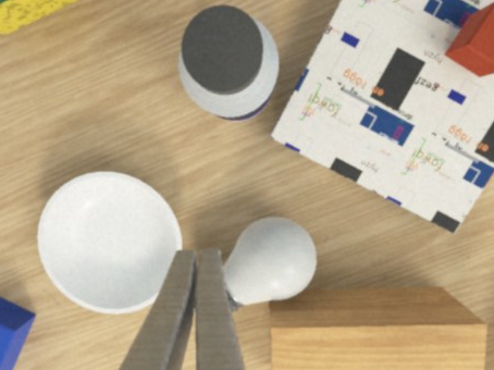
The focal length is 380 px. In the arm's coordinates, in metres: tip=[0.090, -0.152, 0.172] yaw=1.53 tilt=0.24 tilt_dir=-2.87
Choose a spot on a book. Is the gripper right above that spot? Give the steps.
Book: at (404, 79)
Going straight down, the gripper lands at: (228, 201)
Offset right in the picture ≈ 0.099 m
Offset up in the picture ≈ 0.070 m
Picture right, in the arm's axes = (cos(yaw), sin(yaw)) = (cos(1.53), sin(1.53)) = (0.041, 0.999)
Picture up, in the arm's axes = (-sin(yaw), cos(yaw)) = (-0.999, 0.041)
Move = offset right × picture right + offset up × picture up = 0.099 × (0.041, 0.999) + 0.070 × (-0.999, 0.041) = (-0.066, 0.102) m
Goal = tip + move = (0.090, -0.152) + (-0.066, 0.102) = (0.024, -0.050) m
Distance to move = √((-0.066)² + 0.102²) = 0.121 m
Lined up (within 0.02 m)? 0.121 ≥ 0.02, so no
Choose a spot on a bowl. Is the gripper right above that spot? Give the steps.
Bowl: at (108, 242)
Going straight down, the gripper lands at: (228, 201)
Offset right in the picture ≈ -0.080 m
Offset up in the picture ≈ -0.026 m
Picture right, in the arm's axes = (cos(yaw), sin(yaw)) = (cos(1.53), sin(1.53)) = (0.041, 0.999)
Picture up, in the arm's axes = (-sin(yaw), cos(yaw)) = (-0.999, 0.041)
Move = offset right × picture right + offset up × picture up = -0.080 × (0.041, 0.999) + (-0.026) × (-0.999, 0.041) = (0.023, -0.081) m
Goal = tip + move = (0.090, -0.152) + (0.023, -0.081) = (0.113, -0.233) m
Distance to move = √(0.023² + (-0.081)²) = 0.084 m
Lined up (within 0.02 m)? 0.084 ≥ 0.02, so no
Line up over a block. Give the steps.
Block: at (375, 355)
Going straight down, the gripper lands at: (228, 201)
Offset right in the picture ≈ 0.083 m
Offset up in the picture ≈ -0.077 m
Picture right, in the arm's axes = (cos(yaw), sin(yaw)) = (cos(1.53), sin(1.53)) = (0.041, 0.999)
Picture up, in the arm's axes = (-sin(yaw), cos(yaw)) = (-0.999, 0.041)
Move = offset right × picture right + offset up × picture up = 0.083 × (0.041, 0.999) + (-0.077) × (-0.999, 0.041) = (0.080, 0.080) m
Goal = tip + move = (0.090, -0.152) + (0.080, 0.080) = (0.170, -0.072) m
Distance to move = √(0.080² + 0.080²) = 0.113 m
Lined up before the move (within 0.02 m)? 0.113 ≥ 0.02, so no
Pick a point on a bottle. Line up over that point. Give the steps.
Bottle: at (229, 63)
Going straight down, the gripper lands at: (228, 201)
Offset right in the picture ≈ 0.009 m
Offset up in the picture ≈ 0.067 m
Picture right, in the arm's axes = (cos(yaw), sin(yaw)) = (cos(1.53), sin(1.53)) = (0.041, 0.999)
Picture up, in the arm's axes = (-sin(yaw), cos(yaw)) = (-0.999, 0.041)
Move = offset right × picture right + offset up × picture up = 0.009 × (0.041, 0.999) + 0.067 × (-0.999, 0.041) = (-0.067, 0.012) m
Goal = tip + move = (0.090, -0.152) + (-0.067, 0.012) = (0.023, -0.140) m
Distance to move = √((-0.067)² + 0.012²) = 0.068 m
Lined up before the move (within 0.02 m)? 0.068 ≥ 0.02, so no
